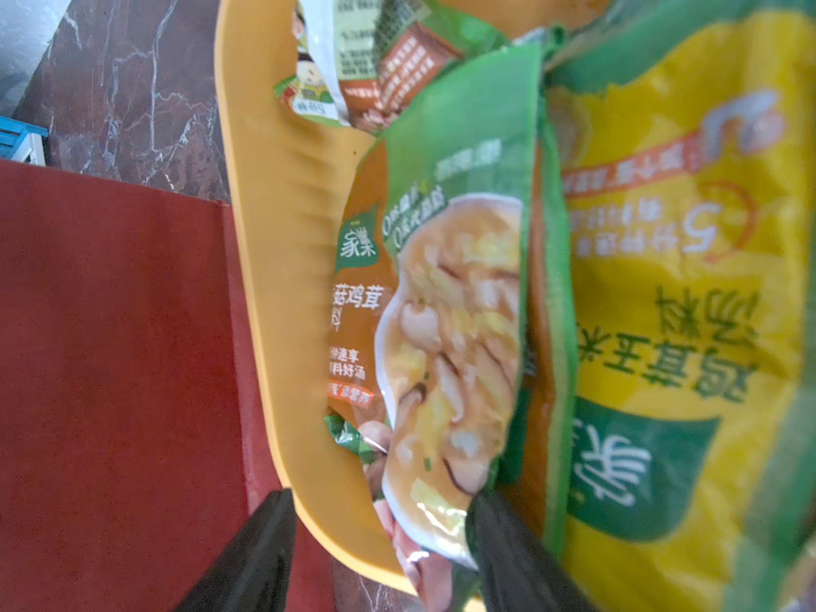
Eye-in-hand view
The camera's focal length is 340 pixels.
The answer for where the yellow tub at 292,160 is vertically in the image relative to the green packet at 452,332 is up.
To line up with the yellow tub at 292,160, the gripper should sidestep left.
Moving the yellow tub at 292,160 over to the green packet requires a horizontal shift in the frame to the right.
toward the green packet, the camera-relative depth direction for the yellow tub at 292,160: closer
